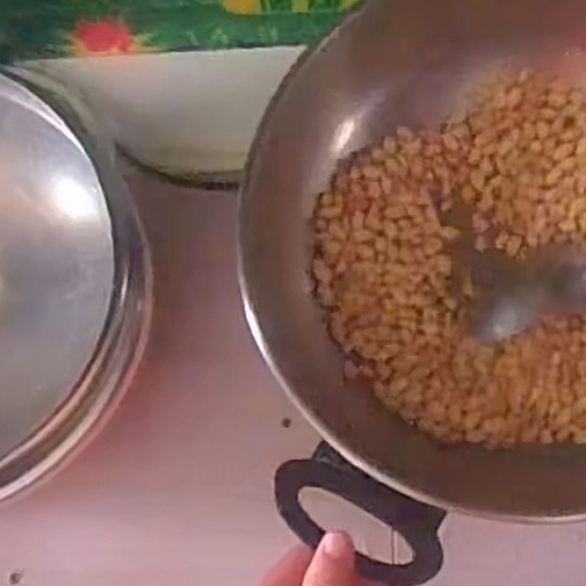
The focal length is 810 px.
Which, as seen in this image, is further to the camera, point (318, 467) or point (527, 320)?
point (527, 320)

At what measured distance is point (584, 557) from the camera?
1.833 feet

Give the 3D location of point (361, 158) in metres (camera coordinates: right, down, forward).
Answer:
(0.045, -0.086, 0.537)

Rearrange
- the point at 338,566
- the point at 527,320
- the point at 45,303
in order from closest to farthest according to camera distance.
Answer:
the point at 338,566 → the point at 527,320 → the point at 45,303

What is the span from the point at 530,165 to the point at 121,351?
0.942 feet

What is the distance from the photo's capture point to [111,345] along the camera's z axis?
52.1 cm

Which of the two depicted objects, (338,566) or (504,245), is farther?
(504,245)

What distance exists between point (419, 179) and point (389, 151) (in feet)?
0.087

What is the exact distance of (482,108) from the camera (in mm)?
537

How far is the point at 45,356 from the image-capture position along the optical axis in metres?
0.546

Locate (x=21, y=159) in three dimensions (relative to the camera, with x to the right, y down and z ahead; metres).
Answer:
(-0.173, -0.084, 0.557)

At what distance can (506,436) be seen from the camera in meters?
0.490

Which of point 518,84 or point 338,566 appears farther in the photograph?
point 518,84

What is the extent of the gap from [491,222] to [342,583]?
0.258m

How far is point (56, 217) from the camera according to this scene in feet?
1.824

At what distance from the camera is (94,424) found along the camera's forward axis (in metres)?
0.516

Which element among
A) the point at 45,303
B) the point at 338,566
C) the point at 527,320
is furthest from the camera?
the point at 45,303

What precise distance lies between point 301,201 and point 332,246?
35mm

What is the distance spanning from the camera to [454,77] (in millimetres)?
537

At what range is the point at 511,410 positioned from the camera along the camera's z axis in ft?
1.619

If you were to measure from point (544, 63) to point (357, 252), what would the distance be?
0.168 meters

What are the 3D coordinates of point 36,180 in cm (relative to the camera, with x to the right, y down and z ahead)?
(-16.4, -7.1, 55.7)
